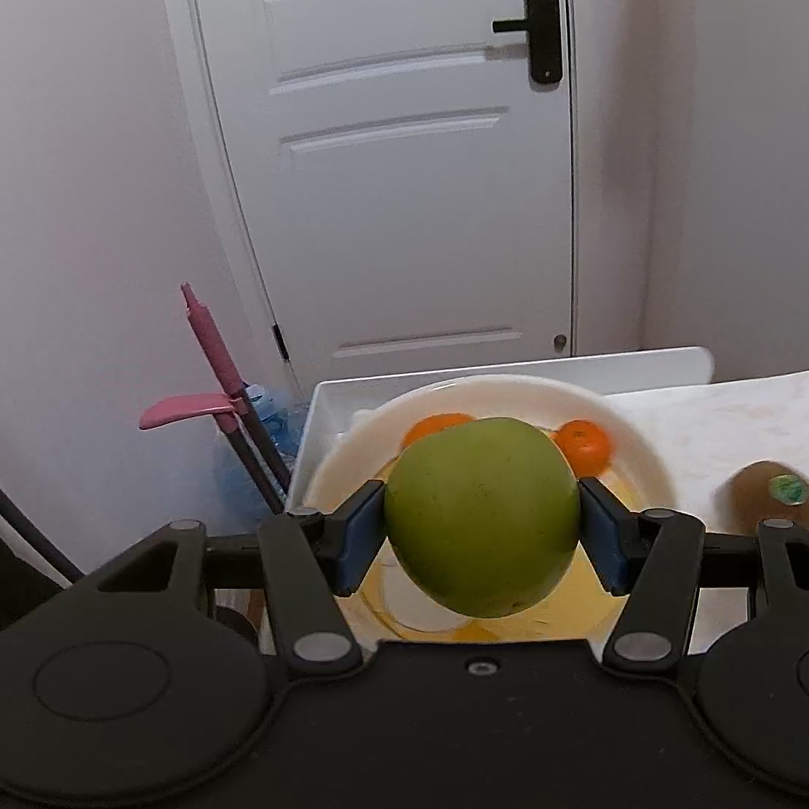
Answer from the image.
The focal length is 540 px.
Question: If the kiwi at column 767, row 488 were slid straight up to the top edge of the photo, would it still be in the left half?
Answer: No.

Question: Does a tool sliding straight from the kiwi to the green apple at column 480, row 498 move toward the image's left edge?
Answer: Yes.

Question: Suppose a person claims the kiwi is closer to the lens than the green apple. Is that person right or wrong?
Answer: Wrong.

